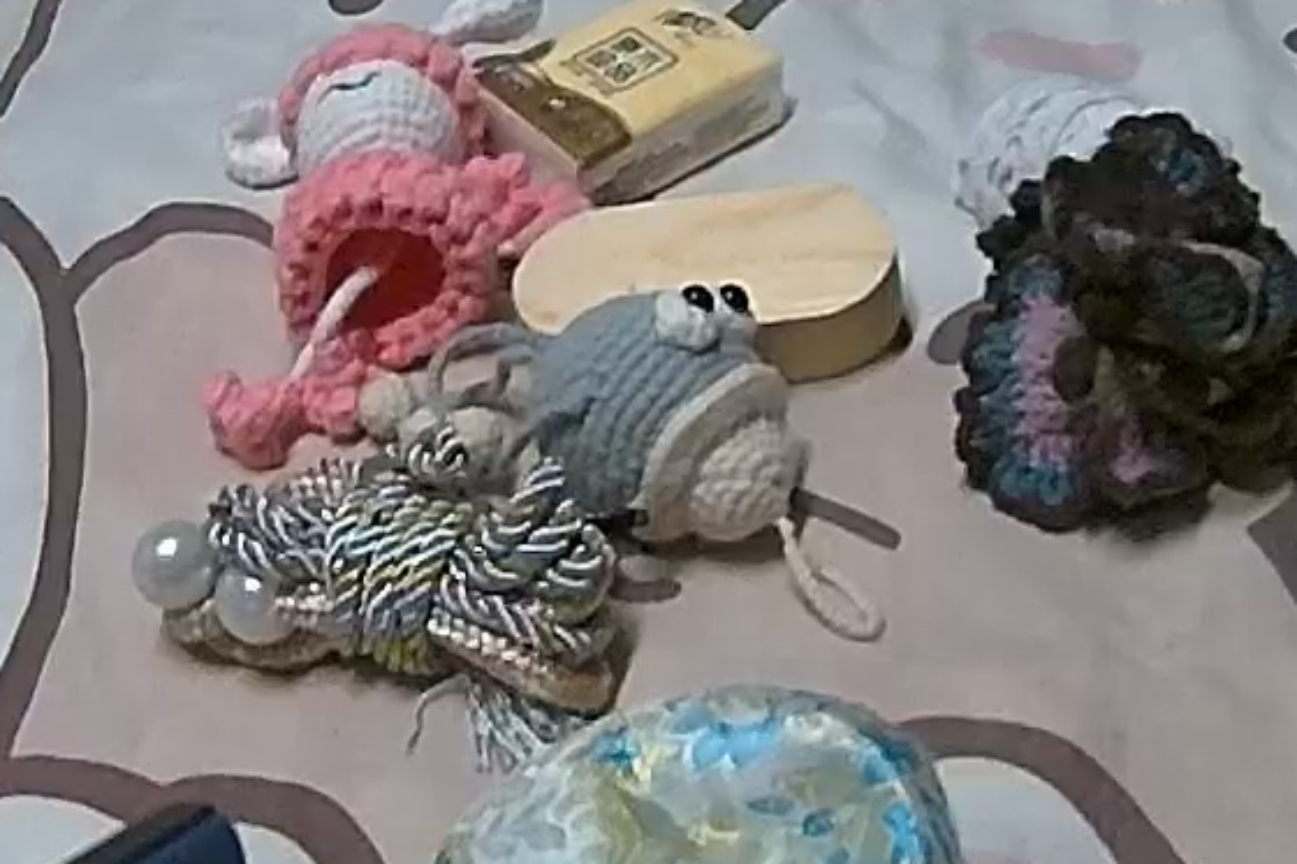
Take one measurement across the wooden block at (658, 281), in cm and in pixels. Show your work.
Physical span ≈ 8.9 cm
Edges: (515, 281), (897, 281)
Span in pixels = 897 − 515 = 382 px
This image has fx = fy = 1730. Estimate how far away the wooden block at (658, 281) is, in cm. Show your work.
Depth = focal length × physical span / span in pixels = 1730 × 8.9 / 382 = 40.3 cm
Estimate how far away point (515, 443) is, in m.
0.365
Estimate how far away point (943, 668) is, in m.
0.333
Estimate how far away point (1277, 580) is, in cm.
34.4
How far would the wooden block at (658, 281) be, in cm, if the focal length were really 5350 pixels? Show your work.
Depth = focal length × physical span / span in pixels = 5350 × 8.9 / 382 = 124.6 cm
